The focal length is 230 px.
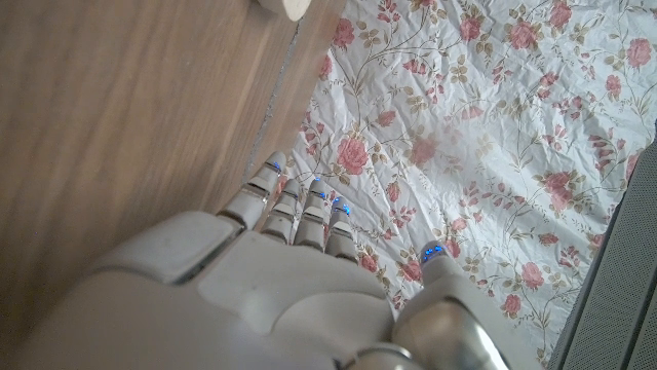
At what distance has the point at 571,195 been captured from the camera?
0.58 m

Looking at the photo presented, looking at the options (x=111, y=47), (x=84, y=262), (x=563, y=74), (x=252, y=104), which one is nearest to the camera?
(x=111, y=47)

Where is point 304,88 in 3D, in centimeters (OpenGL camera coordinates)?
(-5.4, 18.1, -43.2)

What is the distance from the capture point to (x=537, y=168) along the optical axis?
576 mm

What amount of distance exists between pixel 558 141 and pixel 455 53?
1.060 ft

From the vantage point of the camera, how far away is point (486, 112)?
1.839 ft

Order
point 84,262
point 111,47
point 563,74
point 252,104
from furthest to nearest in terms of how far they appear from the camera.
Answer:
point 563,74 → point 252,104 → point 84,262 → point 111,47

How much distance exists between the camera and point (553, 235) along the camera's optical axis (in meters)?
0.59

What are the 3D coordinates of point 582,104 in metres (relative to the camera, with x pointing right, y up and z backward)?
(0.592, 0.194, -0.545)

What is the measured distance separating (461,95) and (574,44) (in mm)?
277

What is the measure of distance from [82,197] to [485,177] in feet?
2.22

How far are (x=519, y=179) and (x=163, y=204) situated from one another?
0.72 meters

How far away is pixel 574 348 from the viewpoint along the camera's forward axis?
1105 mm

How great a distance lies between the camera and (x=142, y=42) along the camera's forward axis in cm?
9.9

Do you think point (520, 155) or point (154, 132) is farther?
point (520, 155)

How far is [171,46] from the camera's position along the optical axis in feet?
0.38

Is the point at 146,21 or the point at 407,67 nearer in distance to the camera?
the point at 146,21

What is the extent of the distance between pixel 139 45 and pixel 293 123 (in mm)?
359

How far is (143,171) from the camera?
0.411 ft

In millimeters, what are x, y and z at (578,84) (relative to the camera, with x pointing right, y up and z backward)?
(578, 235, -541)

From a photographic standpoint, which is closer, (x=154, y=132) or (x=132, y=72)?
(x=132, y=72)

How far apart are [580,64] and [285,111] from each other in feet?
2.30

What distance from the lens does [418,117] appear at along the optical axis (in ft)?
1.81
